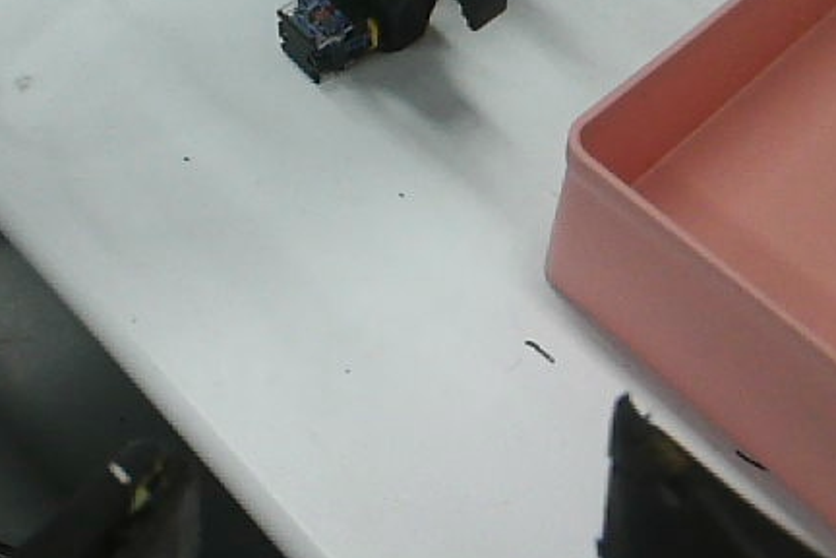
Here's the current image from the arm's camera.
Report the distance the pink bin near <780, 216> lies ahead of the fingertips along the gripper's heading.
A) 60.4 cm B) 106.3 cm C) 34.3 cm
C
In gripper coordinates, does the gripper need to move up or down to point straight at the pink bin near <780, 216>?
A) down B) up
A
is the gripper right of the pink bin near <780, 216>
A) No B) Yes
A
